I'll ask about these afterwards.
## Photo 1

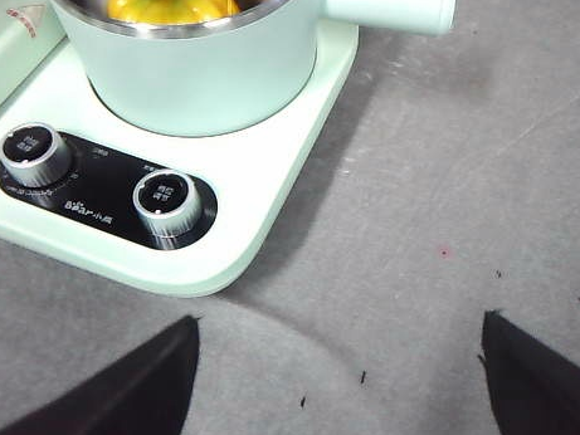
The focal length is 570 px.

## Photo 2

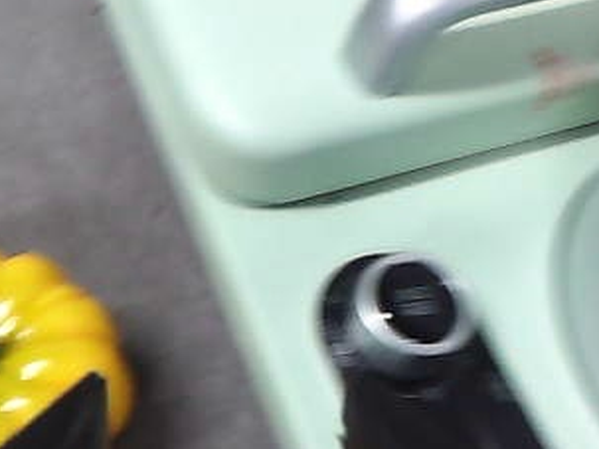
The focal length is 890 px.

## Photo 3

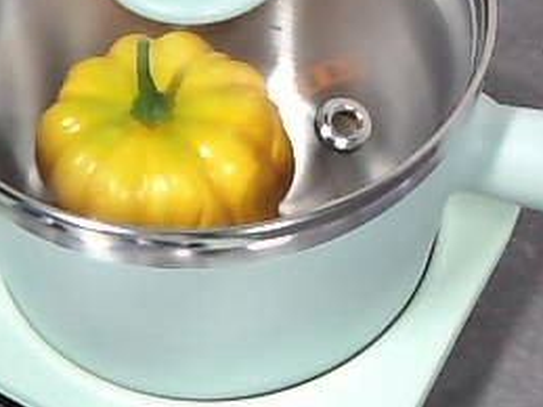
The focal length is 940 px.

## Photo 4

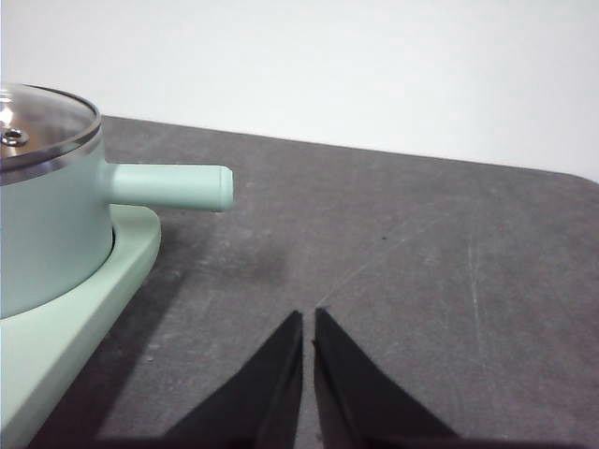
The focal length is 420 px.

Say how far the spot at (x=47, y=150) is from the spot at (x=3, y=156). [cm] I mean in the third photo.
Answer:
Roughly 1.8 cm.
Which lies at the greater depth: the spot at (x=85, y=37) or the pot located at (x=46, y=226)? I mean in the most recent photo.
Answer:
The spot at (x=85, y=37).
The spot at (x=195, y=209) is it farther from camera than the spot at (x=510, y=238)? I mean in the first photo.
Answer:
No.
